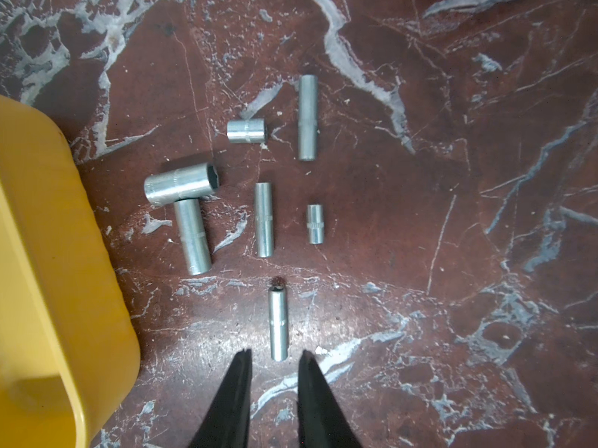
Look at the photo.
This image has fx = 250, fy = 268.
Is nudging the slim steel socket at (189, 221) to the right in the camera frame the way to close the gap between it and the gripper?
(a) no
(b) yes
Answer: (b) yes
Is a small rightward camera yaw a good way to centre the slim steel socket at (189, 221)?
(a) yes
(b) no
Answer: (b) no
